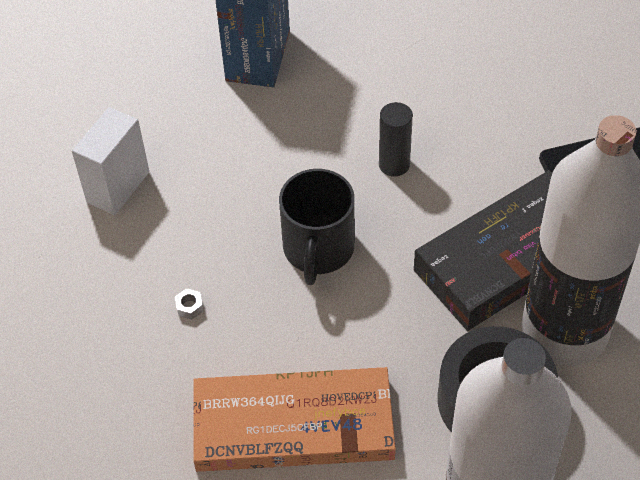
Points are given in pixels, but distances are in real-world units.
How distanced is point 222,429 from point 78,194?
1.127 ft

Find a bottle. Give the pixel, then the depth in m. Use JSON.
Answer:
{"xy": [509, 418], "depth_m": 0.941}

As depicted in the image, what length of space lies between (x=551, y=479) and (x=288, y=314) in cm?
36.9

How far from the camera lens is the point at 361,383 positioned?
48.50 inches

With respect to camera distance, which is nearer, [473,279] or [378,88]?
[473,279]

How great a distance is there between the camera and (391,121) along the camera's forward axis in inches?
52.63

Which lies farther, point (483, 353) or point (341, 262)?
point (341, 262)

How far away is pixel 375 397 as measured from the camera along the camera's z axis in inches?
48.15

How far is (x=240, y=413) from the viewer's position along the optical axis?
1217 millimetres

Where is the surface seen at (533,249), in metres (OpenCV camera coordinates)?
(0.216, 0.010, 1.297)

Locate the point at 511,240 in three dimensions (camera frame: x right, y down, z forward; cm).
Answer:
(19.5, 0.1, 130.4)

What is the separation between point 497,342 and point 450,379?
62mm

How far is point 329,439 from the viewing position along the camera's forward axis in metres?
1.199

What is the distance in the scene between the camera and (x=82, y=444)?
1228 millimetres

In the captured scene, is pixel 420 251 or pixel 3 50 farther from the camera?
pixel 3 50

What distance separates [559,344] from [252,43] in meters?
0.480

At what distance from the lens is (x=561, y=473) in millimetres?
1200

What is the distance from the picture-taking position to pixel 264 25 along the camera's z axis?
1397 mm
